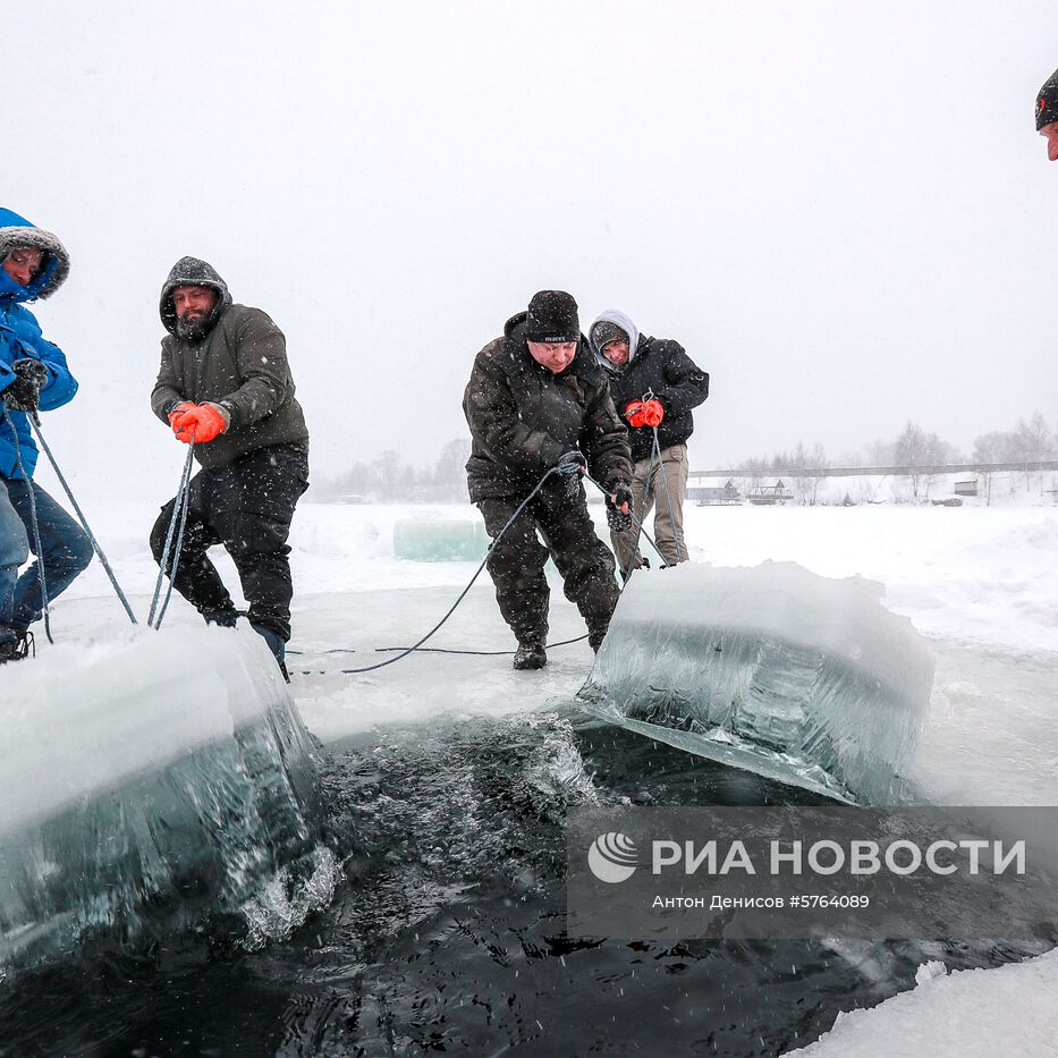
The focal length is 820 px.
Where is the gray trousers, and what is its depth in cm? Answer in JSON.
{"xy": [665, 508], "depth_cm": 428.3}
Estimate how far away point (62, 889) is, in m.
1.339
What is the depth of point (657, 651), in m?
2.058
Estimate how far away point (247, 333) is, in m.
2.812
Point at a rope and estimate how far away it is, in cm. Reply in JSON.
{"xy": [451, 652], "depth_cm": 333.9}
